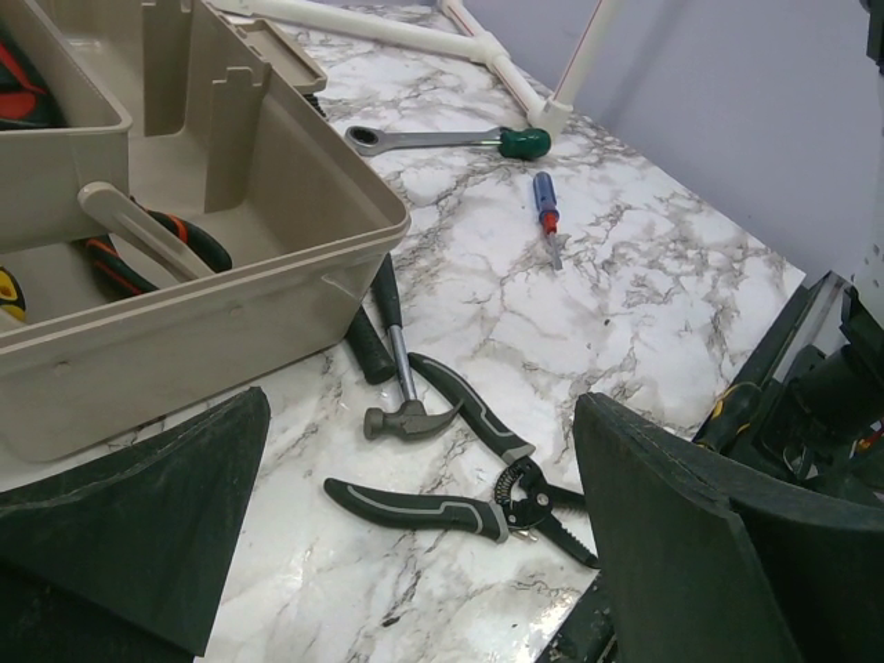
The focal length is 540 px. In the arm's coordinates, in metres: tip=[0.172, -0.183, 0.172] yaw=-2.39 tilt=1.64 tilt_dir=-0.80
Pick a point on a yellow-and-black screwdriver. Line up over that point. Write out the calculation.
Yellow-and-black screwdriver: pixel (735, 408)
Spot straight below the gripper: (328, 598)
Error right in the image ≈ 0.305 m
Error up in the image ≈ 0.173 m
Image right, in the arm's axes = (cos(yaw), sin(yaw)) = (cos(-2.39), sin(-2.39)) = (-0.731, -0.683)
Image up, in the arm's axes = (-sin(yaw), cos(yaw)) = (0.683, -0.731)
Move = error right × image right + error up × image up = 0.305 × (-0.731, -0.683) + 0.173 × (0.683, -0.731) = (-0.105, -0.335) m
Goal = tip + move = (0.172, -0.183) + (-0.105, -0.335) = (0.067, -0.518) m
Distance to move = √((-0.105)² + (-0.335)²) = 0.351 m
Lined up before the move (within 0.02 m)? 0.351 ≥ 0.02, so no
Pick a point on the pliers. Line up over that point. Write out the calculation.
Pliers: pixel (492, 518)
Spot straight below the gripper: (328, 598)
Error right in the image ≈ 0.084 m
Error up in the image ≈ 0.047 m
Image right, in the arm's axes = (cos(yaw), sin(yaw)) = (cos(-2.39), sin(-2.39)) = (-0.731, -0.683)
Image up, in the arm's axes = (-sin(yaw), cos(yaw)) = (0.683, -0.731)
Move = error right × image right + error up × image up = 0.084 × (-0.731, -0.683) + 0.047 × (0.683, -0.731) = (-0.029, -0.092) m
Goal = tip + move = (0.172, -0.183) + (-0.029, -0.092) = (0.143, -0.275) m
Distance to move = √((-0.029)² + (-0.092)²) = 0.096 m
Lined up before the move (within 0.02 m)? 0.096 ≥ 0.02, so no
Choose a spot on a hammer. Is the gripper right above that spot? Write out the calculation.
Hammer: pixel (409, 421)
Spot straight below the gripper: (328, 598)
Error right in the image ≈ 0.031 m
Error up in the image ≈ 0.098 m
Image right, in the arm's axes = (cos(yaw), sin(yaw)) = (cos(-2.39), sin(-2.39)) = (-0.731, -0.683)
Image up, in the arm's axes = (-sin(yaw), cos(yaw)) = (0.683, -0.731)
Move = error right × image right + error up × image up = 0.031 × (-0.731, -0.683) + 0.098 × (0.683, -0.731) = (0.044, -0.093) m
Goal = tip + move = (0.172, -0.183) + (0.044, -0.093) = (0.216, -0.276) m
Distance to move = √(0.044² + (-0.093)²) = 0.103 m
Lined up (within 0.02 m)? 0.103 ≥ 0.02, so no
